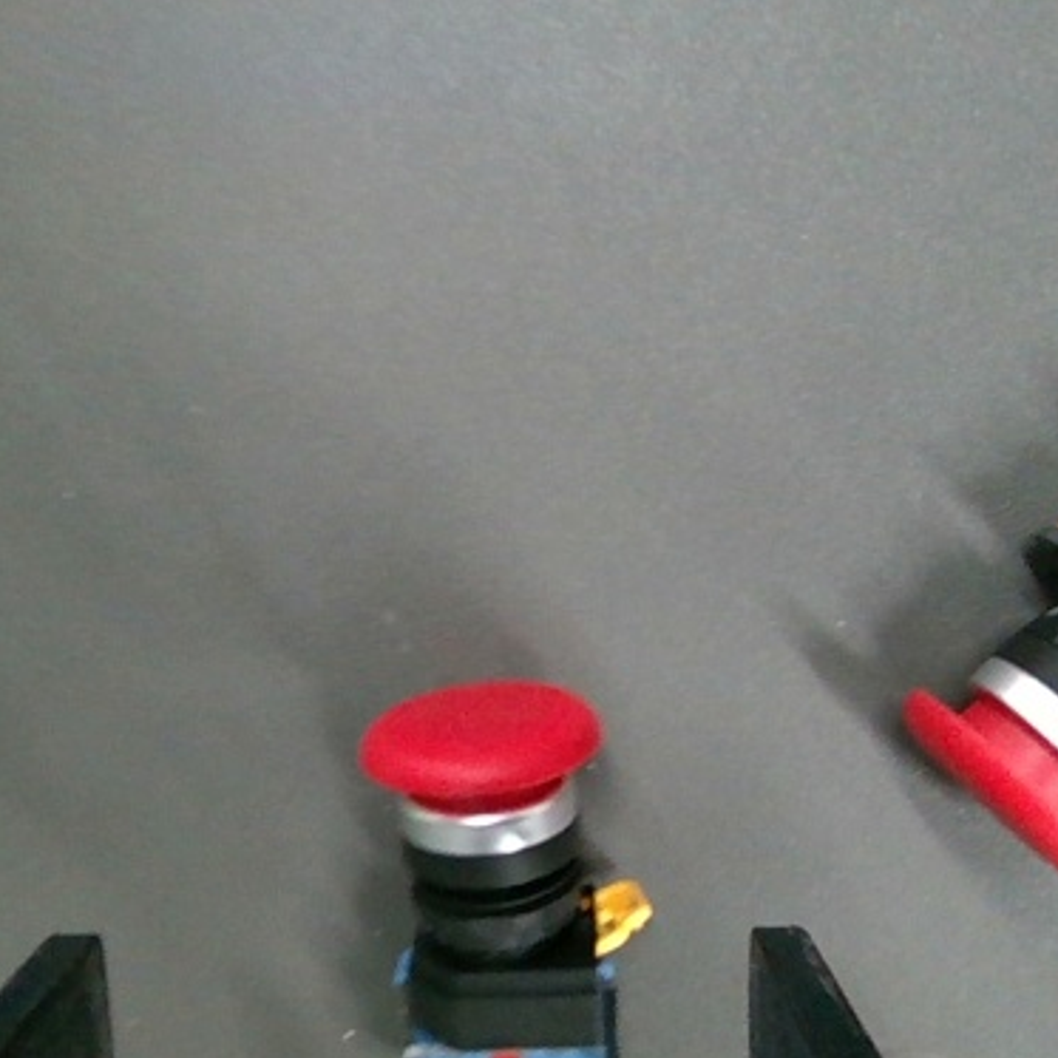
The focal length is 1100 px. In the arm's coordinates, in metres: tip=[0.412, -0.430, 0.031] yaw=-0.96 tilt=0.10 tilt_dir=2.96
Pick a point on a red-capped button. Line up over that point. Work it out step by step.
Red-capped button: pixel (494, 948)
Where the gripper would land: (438, 982)
Gap right in the picture ≈ 0.008 m
Gap up in the picture ≈ 0.005 m
Picture right, in the arm's axes = (cos(yaw), sin(yaw)) = (cos(-0.96), sin(-0.96)) = (0.574, -0.819)
Picture up, in the arm's axes = (-sin(yaw), cos(yaw)) = (0.819, 0.574)
Move = gap right × picture right + gap up × picture up = 0.008 × (0.574, -0.819) + 0.005 × (0.819, 0.574) = (0.009, -0.004) m
Goal = tip + move = (0.412, -0.430) + (0.009, -0.004) = (0.421, -0.434) m
Distance to move = √(0.009² + (-0.004)²) = 0.010 m
Lined up to begin with (within 0.02 m)? 0.010 < 0.02, so yes
